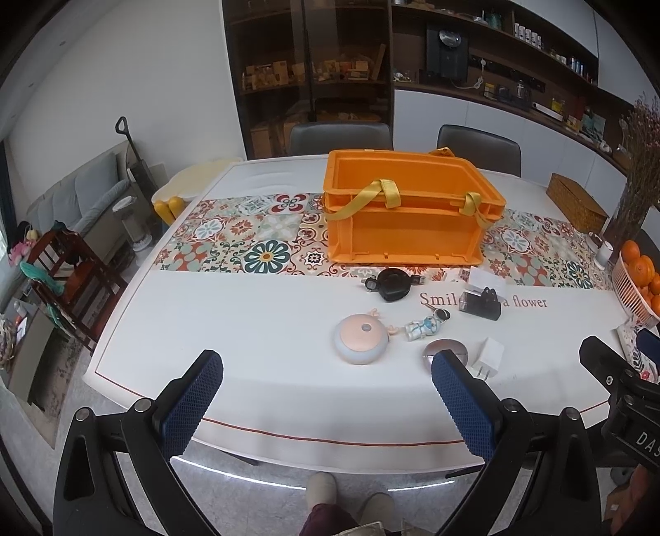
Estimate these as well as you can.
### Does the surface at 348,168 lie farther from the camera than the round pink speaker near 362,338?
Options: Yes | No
Yes

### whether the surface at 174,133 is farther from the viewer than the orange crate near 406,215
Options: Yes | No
Yes

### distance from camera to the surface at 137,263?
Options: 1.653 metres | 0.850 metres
1.653 metres

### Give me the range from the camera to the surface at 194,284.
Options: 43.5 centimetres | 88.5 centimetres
43.5 centimetres

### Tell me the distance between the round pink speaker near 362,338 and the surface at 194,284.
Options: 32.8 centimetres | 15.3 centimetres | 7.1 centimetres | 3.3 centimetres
32.8 centimetres

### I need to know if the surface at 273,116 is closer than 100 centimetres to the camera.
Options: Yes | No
No

